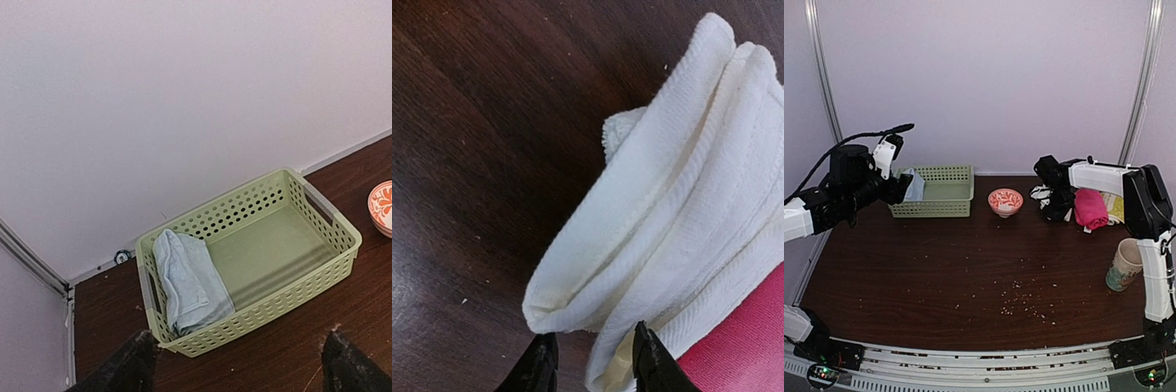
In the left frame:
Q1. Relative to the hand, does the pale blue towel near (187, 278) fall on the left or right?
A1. left

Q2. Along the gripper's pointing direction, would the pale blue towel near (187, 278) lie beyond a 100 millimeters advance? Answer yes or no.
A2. yes

